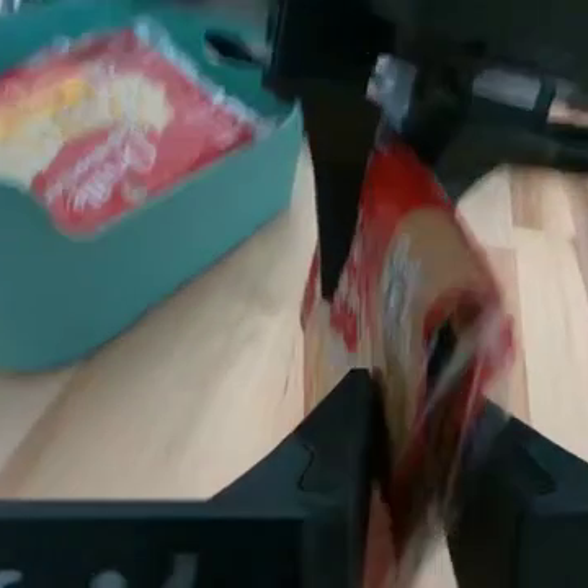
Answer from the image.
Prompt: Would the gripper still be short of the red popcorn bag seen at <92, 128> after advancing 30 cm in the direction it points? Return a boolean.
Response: False

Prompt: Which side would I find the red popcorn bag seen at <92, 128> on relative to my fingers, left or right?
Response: For the red popcorn bag seen at <92, 128>, it's left.

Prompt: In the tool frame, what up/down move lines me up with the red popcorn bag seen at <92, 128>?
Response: In gripper coordinates, the vertical correction needed to align with the red popcorn bag seen at <92, 128> is 4.2 cm up.

